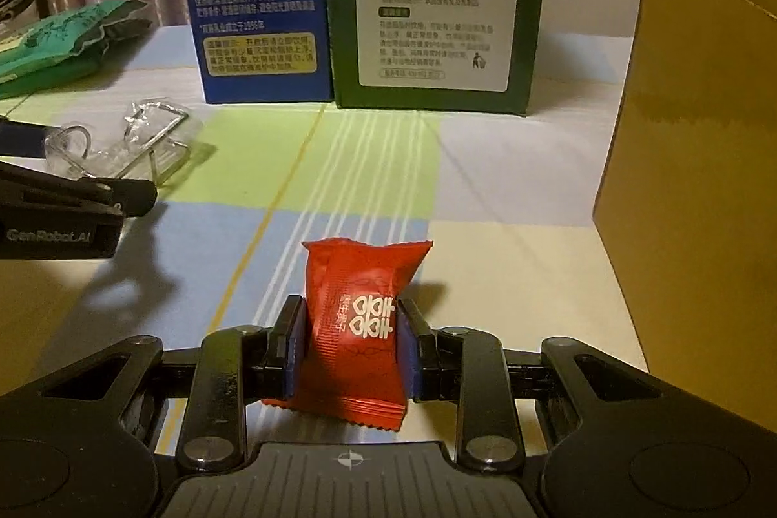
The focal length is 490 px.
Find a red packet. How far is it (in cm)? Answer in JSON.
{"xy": [349, 378], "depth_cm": 13.0}
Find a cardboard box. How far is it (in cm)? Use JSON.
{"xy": [732, 203], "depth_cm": 10.3}
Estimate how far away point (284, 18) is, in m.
0.284
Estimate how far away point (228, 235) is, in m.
0.223
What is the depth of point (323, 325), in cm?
13.4
